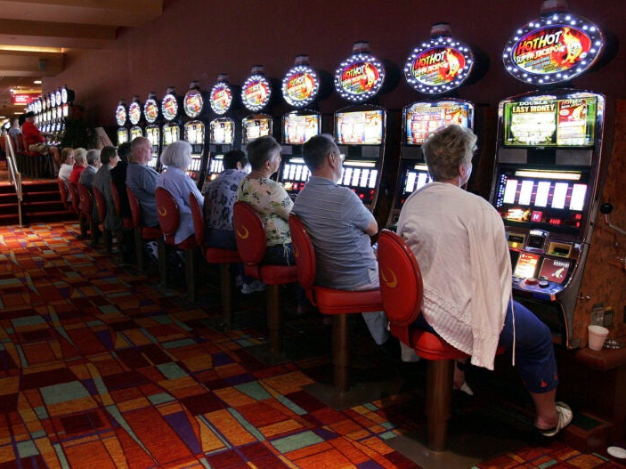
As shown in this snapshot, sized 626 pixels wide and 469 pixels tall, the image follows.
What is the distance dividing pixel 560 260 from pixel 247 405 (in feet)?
5.60

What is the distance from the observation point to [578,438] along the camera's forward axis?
2713 mm

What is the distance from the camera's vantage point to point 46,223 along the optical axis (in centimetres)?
1045

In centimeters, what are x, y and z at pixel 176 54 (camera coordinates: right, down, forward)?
(-190, -250, 848)

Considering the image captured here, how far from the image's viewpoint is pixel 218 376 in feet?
11.7

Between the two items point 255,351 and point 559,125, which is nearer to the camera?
point 559,125

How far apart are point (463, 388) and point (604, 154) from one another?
4.32 ft

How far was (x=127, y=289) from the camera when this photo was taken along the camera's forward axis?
5.65 meters

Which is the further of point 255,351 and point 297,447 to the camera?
point 255,351

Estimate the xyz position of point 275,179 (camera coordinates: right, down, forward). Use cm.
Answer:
(-33, -48, 534)

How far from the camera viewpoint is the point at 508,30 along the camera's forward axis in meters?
3.81

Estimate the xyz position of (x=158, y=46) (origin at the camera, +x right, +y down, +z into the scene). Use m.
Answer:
(-2.28, -2.77, 9.00)

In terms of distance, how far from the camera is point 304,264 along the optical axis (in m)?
3.06

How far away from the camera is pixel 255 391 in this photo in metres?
3.35

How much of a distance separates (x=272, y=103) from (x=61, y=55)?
11.1 meters

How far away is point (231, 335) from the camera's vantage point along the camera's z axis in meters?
4.27

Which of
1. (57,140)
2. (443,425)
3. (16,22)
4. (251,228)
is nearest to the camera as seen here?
(443,425)

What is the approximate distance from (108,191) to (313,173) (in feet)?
13.4

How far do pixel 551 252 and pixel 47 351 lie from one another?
10.4 ft

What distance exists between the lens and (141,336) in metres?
4.29

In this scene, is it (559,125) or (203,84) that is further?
(203,84)

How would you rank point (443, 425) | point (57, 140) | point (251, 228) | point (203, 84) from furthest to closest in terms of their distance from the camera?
1. point (57, 140)
2. point (203, 84)
3. point (251, 228)
4. point (443, 425)

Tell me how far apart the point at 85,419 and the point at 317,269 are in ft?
4.51
